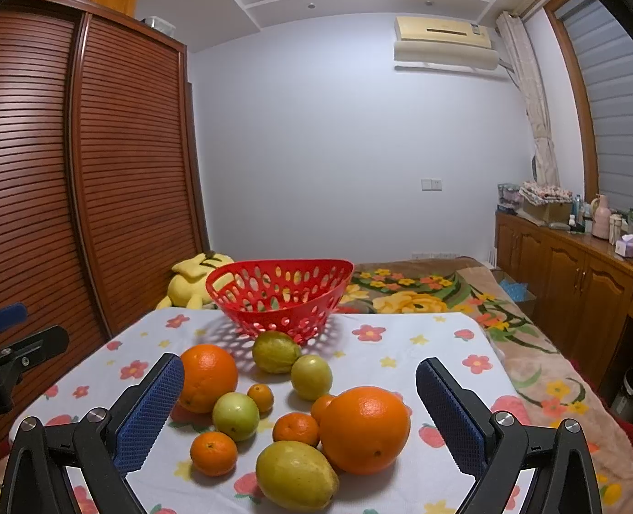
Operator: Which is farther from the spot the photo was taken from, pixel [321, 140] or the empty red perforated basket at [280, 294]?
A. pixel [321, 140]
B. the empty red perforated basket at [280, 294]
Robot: A
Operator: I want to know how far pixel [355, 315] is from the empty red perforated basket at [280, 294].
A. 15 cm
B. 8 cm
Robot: A
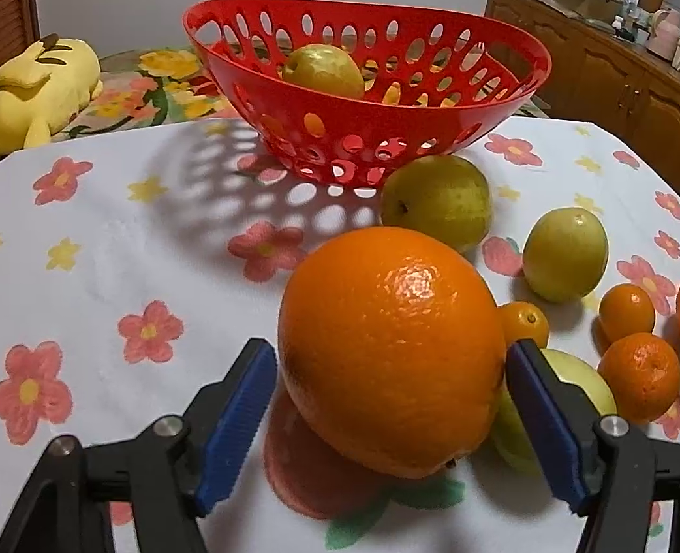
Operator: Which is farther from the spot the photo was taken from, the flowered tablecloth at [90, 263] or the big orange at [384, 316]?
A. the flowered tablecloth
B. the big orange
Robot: A
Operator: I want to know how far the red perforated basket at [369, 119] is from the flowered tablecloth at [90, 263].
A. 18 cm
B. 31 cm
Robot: A
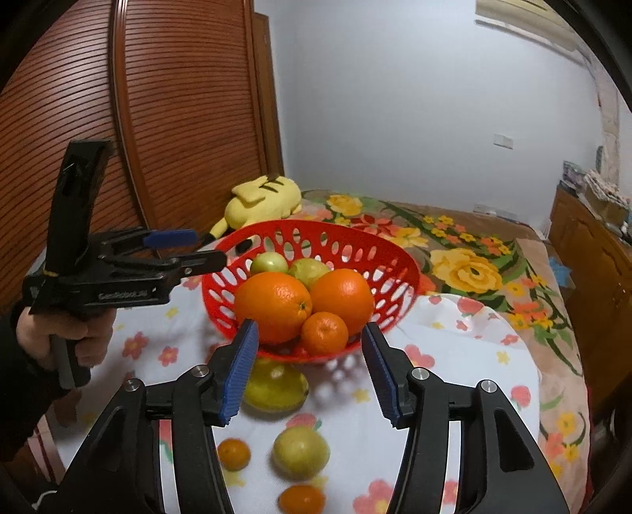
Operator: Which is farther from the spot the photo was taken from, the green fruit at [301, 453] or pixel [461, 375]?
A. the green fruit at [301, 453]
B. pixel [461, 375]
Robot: B
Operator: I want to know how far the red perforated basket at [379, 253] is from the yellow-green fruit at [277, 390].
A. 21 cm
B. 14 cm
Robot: A
